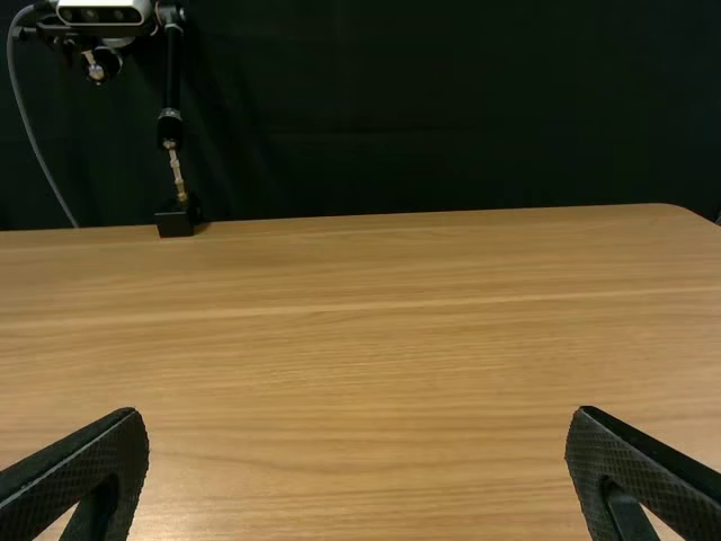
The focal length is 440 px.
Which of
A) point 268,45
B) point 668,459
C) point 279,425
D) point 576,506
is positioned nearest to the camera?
point 668,459

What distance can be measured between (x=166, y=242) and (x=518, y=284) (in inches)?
17.06

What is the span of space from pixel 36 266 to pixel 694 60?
3.144 feet

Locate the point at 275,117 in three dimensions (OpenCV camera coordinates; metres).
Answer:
(-0.120, -0.238, 0.672)

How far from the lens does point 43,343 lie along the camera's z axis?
15.48 inches

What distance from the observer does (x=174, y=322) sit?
0.412m

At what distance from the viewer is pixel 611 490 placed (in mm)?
81

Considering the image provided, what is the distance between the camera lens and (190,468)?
27.5 cm

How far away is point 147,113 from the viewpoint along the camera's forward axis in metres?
0.648

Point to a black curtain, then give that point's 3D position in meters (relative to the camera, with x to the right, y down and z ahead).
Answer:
(451, 113), at (0.152, -0.248, 0.677)

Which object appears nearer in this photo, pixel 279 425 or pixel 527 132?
pixel 279 425

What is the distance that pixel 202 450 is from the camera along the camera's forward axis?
0.287m

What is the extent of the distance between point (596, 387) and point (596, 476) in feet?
0.913

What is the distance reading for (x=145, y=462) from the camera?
97 millimetres

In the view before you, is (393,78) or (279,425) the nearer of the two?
(279,425)

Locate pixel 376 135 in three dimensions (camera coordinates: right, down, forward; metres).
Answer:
(0.037, -0.216, 0.689)

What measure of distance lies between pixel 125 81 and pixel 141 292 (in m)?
0.357

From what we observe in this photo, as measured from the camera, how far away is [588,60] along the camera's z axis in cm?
64.7
